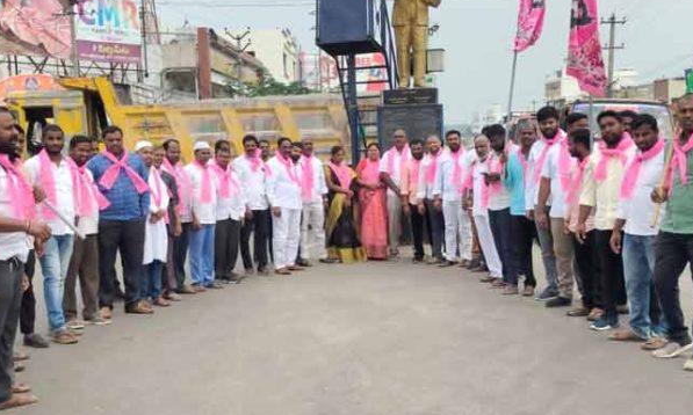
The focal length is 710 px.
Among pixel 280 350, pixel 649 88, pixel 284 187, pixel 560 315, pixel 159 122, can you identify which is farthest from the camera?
pixel 649 88

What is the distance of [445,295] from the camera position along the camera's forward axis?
7489 millimetres

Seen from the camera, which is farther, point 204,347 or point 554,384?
point 204,347

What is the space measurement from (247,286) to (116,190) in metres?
2.23

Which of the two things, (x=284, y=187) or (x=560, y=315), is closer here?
(x=560, y=315)

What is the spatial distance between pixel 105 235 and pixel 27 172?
1.10m

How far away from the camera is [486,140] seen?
8249 millimetres

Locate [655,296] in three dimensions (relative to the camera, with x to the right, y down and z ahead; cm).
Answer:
(242, 70, 561)

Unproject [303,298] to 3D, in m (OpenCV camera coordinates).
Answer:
(-0.45, 0.95, 7.46)

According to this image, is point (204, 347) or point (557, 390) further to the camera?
point (204, 347)

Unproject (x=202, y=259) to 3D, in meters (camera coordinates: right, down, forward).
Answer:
(-1.67, 0.60, 8.27)

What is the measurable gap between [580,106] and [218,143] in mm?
6007

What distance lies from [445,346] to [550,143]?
251cm

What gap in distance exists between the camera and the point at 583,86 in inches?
271

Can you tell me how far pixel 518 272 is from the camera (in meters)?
7.65

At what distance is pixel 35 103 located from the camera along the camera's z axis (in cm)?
1236

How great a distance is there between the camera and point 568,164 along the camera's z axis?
6673mm

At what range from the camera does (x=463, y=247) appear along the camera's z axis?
9.47 m

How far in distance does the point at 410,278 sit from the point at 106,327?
3.59 m

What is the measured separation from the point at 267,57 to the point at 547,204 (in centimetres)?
6972

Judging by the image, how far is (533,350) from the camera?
17.6ft

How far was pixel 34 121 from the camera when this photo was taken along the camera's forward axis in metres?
12.8

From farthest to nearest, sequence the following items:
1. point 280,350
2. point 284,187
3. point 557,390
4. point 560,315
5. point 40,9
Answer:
point 40,9, point 284,187, point 560,315, point 280,350, point 557,390
